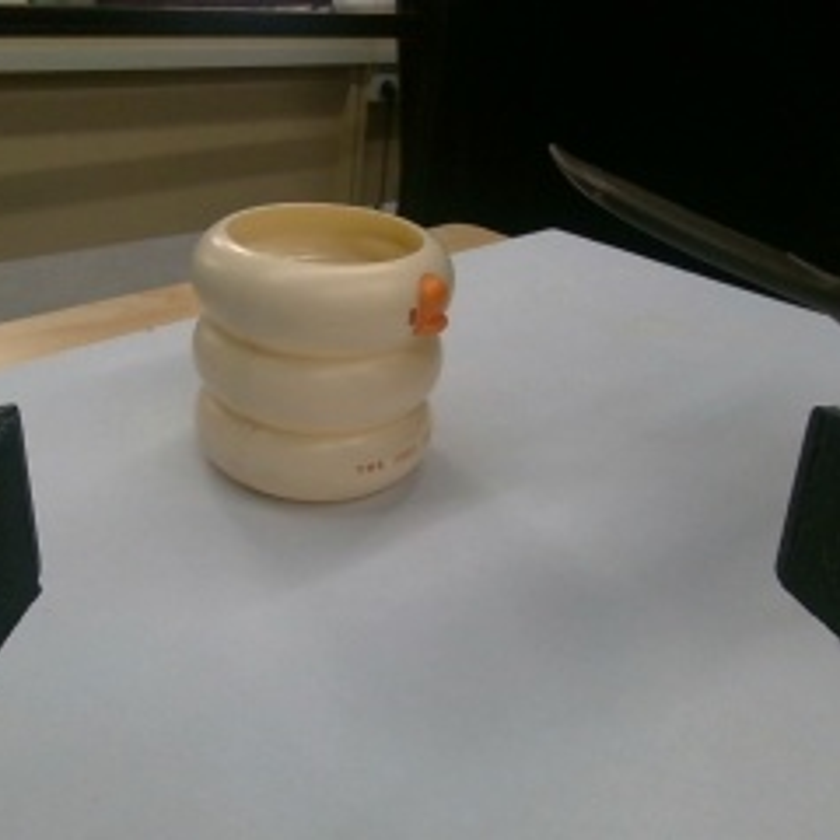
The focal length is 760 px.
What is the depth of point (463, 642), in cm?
25.1
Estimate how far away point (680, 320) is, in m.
0.50
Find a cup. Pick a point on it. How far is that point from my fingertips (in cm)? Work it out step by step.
Where the fingertips would meet: pixel (392, 433), depth ≈ 11.2 cm
Cup: pixel (320, 351), depth ≈ 27.1 cm
Ahead = object depth - fingertip depth = 27.1 - 11.2 = 15.9 cm
Right of the fingertips ≈ -1.1 cm
Down from the fingertips ≈ -2.6 cm
Straight-line distance = √(ahead² + right² + down²) = √(15.9² + (-1.1)² + (-2.6)²) = 16.1 cm
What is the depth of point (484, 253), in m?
0.60
